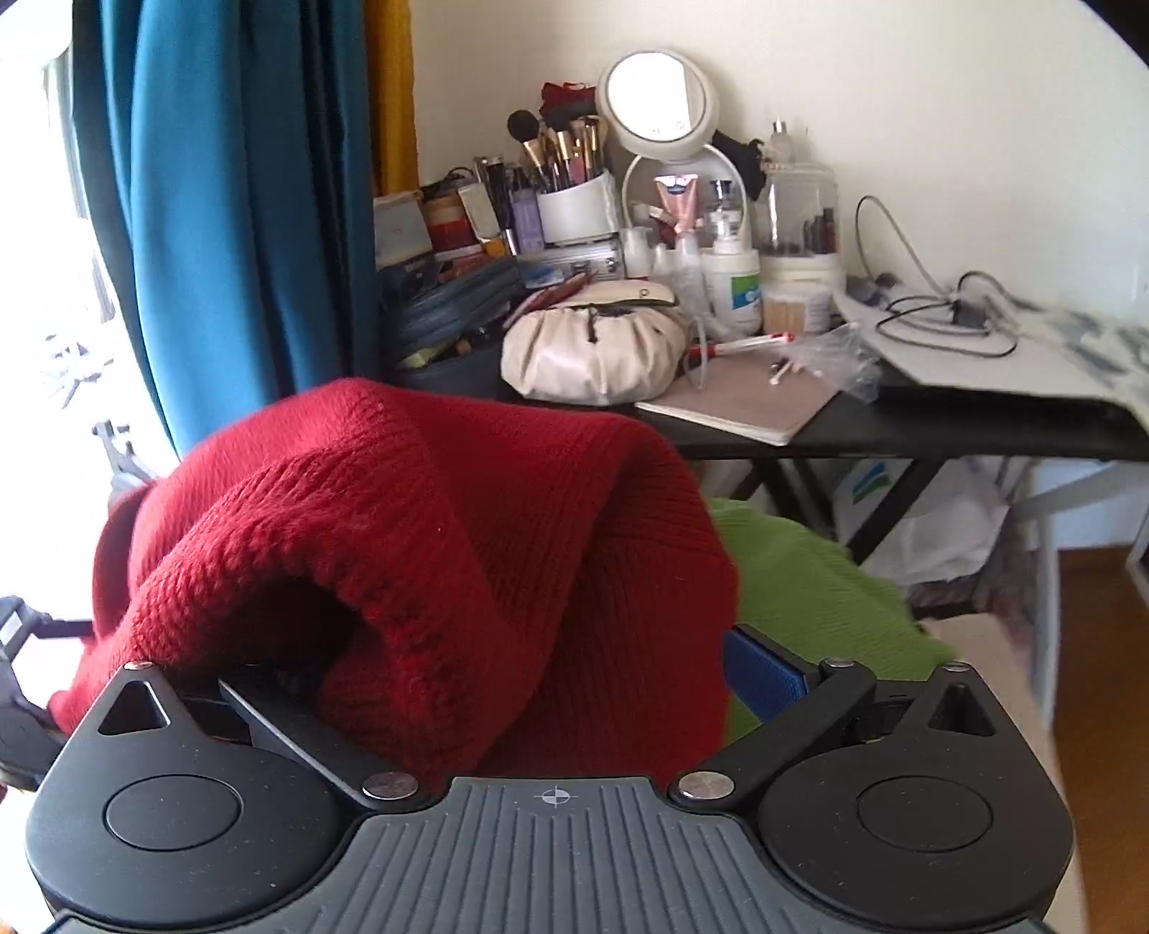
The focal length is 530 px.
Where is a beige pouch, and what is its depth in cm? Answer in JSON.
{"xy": [612, 345], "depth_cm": 52.6}
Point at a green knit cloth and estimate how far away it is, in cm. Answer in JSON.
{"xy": [803, 595], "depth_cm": 24.1}
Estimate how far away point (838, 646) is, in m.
0.22
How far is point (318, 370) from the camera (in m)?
0.50
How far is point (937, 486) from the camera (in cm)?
72.9
